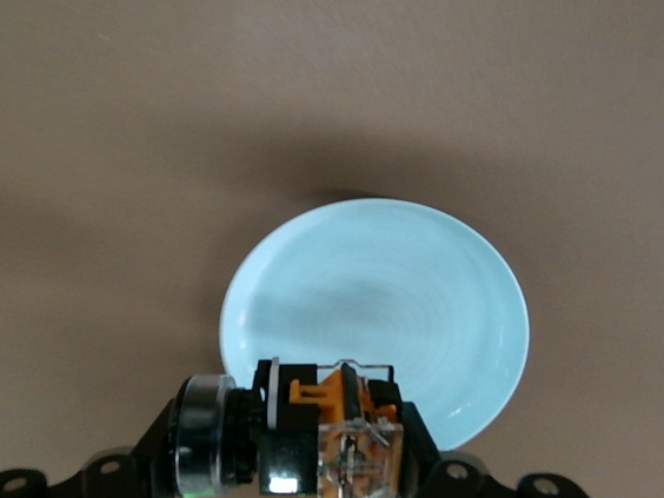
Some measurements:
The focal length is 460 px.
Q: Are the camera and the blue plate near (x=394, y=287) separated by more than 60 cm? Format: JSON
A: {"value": false}
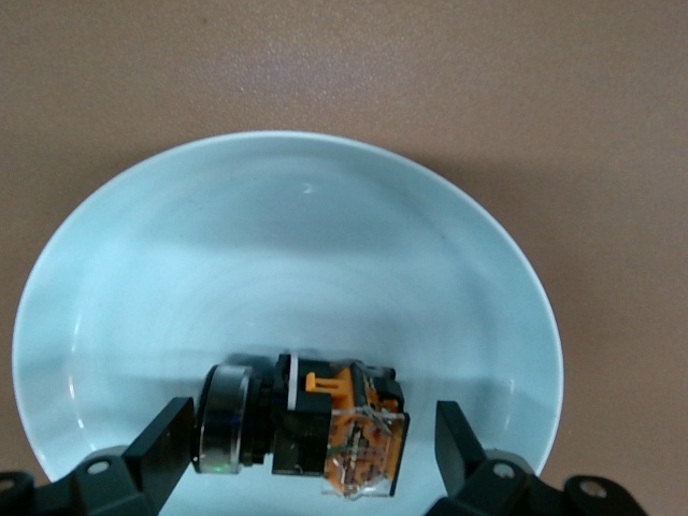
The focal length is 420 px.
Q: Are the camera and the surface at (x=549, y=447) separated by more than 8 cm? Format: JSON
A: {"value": true}
